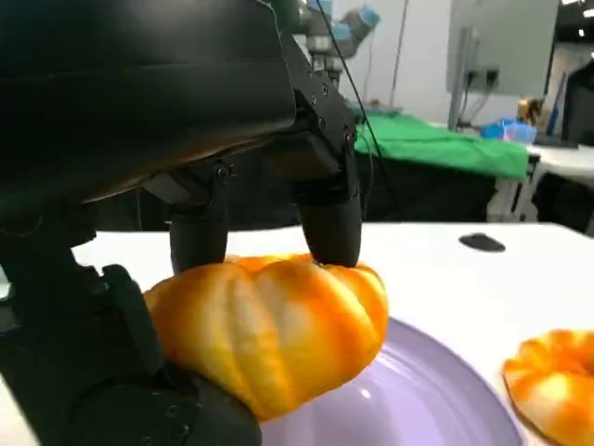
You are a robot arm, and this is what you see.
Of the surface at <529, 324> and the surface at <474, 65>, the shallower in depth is the surface at <529, 324>.
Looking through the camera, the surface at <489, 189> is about 80 cm away.
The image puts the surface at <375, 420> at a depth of 21 cm.
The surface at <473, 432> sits 19 cm from the camera.
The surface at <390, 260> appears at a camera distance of 43 cm.
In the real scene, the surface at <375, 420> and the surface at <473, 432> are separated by 5 cm, point to point.
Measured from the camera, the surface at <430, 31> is 187 cm away.
